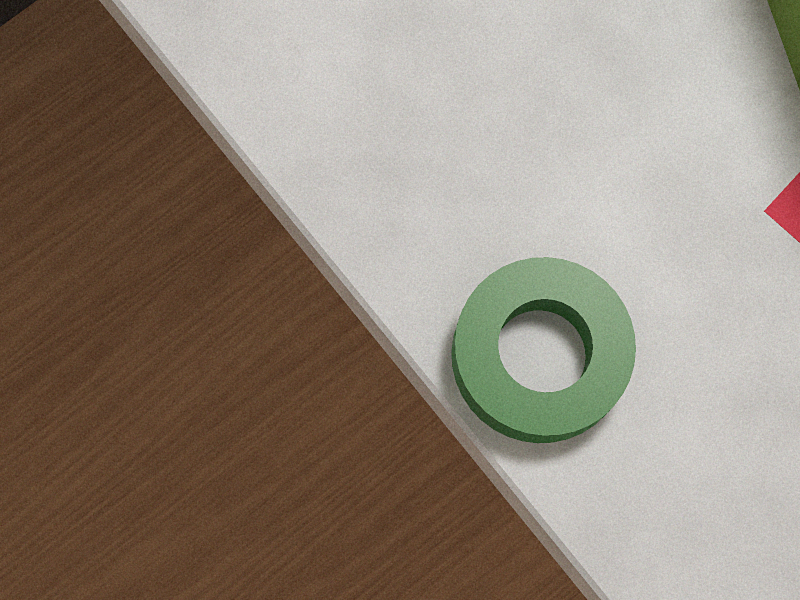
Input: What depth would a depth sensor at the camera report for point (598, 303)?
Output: roughly 25.8 inches
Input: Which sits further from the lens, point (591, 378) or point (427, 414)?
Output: point (427, 414)
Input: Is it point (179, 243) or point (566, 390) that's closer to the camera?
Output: point (566, 390)
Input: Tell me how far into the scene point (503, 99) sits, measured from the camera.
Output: roughly 27.2 inches
